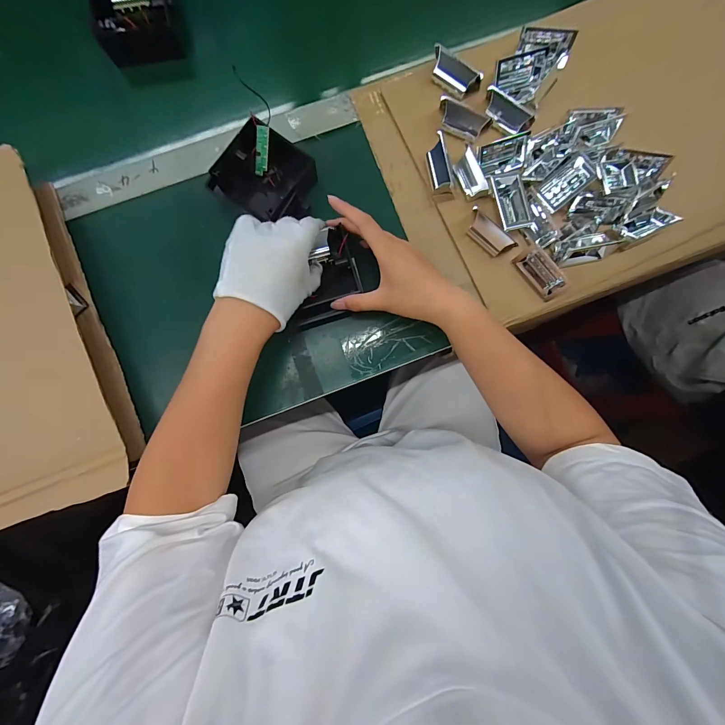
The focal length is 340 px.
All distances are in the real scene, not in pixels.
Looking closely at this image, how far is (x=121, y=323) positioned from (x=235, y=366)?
0.649 feet

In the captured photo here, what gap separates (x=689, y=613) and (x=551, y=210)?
14.63 inches

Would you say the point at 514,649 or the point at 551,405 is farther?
the point at 551,405

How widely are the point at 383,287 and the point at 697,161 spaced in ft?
1.541

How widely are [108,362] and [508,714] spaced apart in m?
0.446

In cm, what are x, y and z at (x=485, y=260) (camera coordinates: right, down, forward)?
(14.6, -12.2, 40.6)

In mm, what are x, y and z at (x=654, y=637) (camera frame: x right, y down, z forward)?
(153, 144, 179)

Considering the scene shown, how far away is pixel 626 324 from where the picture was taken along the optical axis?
0.715 meters

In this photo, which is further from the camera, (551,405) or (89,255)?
(89,255)

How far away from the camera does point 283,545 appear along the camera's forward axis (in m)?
0.261

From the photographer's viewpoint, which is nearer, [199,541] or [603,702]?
[603,702]

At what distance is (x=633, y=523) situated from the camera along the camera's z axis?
0.237 meters

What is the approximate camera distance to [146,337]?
0.405m

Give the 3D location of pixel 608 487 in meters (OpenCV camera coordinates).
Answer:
(0.202, 0.103, 0.281)

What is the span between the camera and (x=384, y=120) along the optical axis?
1.368 ft

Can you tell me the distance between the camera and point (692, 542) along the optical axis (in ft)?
0.716

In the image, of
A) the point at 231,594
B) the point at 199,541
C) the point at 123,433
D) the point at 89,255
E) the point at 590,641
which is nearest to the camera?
the point at 590,641

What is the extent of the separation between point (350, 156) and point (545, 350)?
864mm

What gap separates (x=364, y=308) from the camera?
36.6 cm

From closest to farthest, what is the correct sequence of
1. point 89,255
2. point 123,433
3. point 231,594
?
point 231,594 → point 123,433 → point 89,255

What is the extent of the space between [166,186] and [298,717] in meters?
0.501

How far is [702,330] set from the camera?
605mm

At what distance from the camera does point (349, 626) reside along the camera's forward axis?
0.201 metres
